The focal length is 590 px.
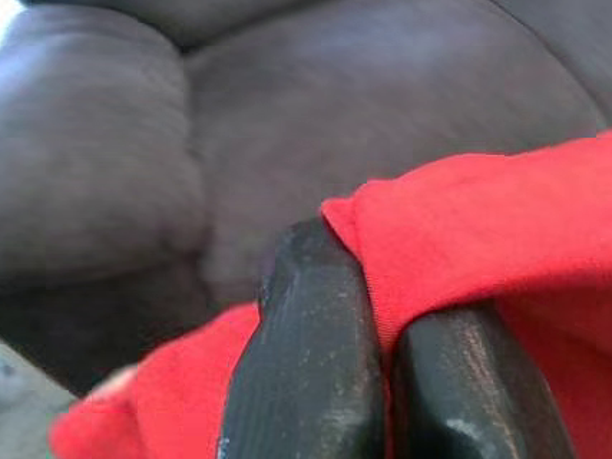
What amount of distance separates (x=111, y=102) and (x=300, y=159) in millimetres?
207

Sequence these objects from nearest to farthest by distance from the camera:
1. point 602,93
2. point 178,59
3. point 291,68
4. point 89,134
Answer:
1. point 89,134
2. point 602,93
3. point 291,68
4. point 178,59

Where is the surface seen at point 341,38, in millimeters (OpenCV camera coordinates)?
(48, -255, 764)

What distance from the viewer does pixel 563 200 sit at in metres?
0.077

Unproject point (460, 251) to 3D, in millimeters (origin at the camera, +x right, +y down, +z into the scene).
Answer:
(18, 2, 67)

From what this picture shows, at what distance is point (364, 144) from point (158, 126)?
0.218m

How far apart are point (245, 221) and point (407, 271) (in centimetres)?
53.3

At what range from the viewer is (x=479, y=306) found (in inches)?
2.50

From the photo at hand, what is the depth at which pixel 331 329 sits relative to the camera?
2.36 inches

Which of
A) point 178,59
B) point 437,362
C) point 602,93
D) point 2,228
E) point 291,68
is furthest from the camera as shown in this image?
point 178,59

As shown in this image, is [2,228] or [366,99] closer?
[2,228]

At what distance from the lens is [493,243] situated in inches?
2.67

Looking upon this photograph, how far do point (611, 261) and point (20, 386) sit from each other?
3.709 feet

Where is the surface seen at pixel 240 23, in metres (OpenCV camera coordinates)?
(-0.101, -0.318, 0.890)

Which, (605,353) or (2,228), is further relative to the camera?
(2,228)

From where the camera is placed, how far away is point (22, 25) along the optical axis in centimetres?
83.5

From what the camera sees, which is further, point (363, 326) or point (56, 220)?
point (56, 220)

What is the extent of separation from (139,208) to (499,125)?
0.376 meters

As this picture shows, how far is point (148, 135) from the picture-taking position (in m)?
0.589

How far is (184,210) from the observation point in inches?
21.60

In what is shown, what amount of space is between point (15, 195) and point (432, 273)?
19.91 inches

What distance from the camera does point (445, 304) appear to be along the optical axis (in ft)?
0.207

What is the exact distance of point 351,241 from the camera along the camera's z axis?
0.075 meters
